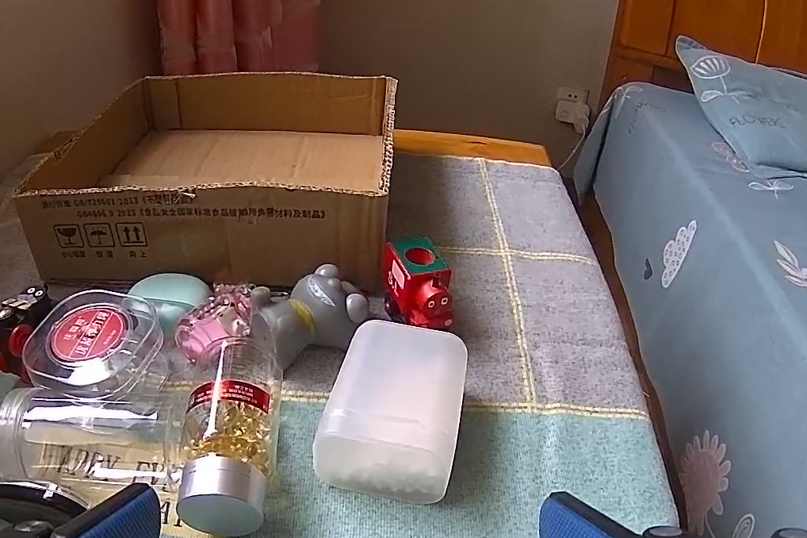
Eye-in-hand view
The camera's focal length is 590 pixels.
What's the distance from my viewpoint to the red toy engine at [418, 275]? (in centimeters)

33.6 centimeters.

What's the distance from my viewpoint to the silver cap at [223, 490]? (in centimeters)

24.2 centimeters.

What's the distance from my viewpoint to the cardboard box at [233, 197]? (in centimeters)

34.5 centimeters.

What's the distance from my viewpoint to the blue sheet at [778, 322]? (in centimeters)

58.8 centimeters.

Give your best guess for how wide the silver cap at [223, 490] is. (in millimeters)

37 millimeters.

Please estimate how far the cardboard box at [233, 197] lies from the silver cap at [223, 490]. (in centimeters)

18.6 centimeters.

